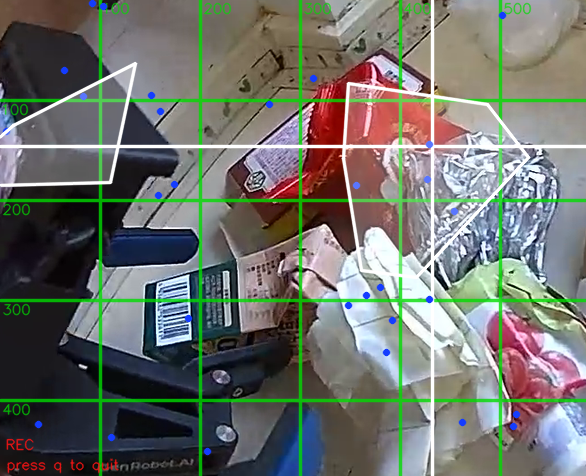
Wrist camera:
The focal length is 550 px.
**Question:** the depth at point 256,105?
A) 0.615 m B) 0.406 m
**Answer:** B) 0.406 m

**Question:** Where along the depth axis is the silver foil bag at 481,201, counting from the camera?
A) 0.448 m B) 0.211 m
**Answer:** B) 0.211 m

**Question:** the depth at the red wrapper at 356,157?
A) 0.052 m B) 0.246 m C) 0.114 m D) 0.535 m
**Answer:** B) 0.246 m

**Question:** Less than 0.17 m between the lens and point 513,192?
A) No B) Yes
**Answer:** A) No

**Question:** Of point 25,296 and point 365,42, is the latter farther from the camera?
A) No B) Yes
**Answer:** B) Yes

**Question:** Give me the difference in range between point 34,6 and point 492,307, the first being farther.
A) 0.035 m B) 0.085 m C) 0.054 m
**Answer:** B) 0.085 m

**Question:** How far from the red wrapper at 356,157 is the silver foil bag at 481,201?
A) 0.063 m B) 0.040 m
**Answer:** A) 0.063 m

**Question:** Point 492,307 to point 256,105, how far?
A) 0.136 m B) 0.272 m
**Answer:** B) 0.272 m

